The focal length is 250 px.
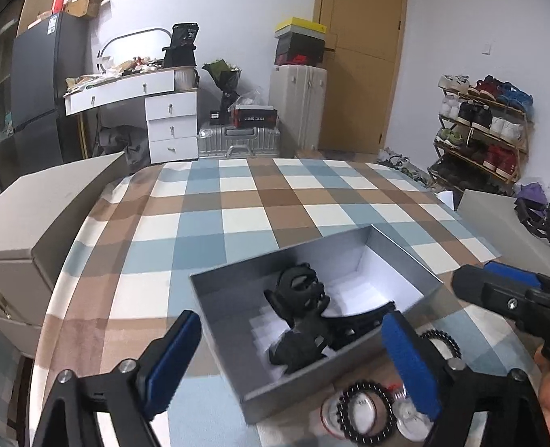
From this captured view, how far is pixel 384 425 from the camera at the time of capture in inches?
4.91

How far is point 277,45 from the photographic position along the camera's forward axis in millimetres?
1588

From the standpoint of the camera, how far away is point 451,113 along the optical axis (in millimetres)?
1192

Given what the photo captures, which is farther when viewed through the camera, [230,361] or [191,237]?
[191,237]

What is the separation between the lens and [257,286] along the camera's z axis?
0.676 feet

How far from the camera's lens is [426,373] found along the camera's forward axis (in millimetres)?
56

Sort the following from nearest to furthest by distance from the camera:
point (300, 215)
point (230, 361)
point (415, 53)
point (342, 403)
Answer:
point (342, 403) < point (230, 361) < point (300, 215) < point (415, 53)

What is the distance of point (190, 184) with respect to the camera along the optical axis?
1.476 feet

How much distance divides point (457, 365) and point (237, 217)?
13.02 inches

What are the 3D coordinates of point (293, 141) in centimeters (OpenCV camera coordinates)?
(12.1, -55.9, 163.7)

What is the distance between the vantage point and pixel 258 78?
1.752 metres

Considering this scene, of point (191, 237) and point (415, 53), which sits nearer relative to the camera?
point (191, 237)

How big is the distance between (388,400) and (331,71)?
2.299 metres

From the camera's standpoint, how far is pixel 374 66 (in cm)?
187.4

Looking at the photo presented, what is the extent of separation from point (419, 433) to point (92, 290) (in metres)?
0.342

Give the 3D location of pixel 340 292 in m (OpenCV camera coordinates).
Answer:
(0.067, 0.070, 0.242)

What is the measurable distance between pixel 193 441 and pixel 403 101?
102.59 inches

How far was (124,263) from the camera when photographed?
0.846 feet

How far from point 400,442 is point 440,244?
0.316 metres

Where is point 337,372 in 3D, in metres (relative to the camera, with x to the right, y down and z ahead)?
(0.042, 0.102, 0.145)

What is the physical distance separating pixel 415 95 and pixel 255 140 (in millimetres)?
1596

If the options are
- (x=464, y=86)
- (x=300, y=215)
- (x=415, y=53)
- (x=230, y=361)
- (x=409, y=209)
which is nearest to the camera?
(x=230, y=361)

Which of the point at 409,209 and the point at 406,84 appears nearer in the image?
the point at 409,209
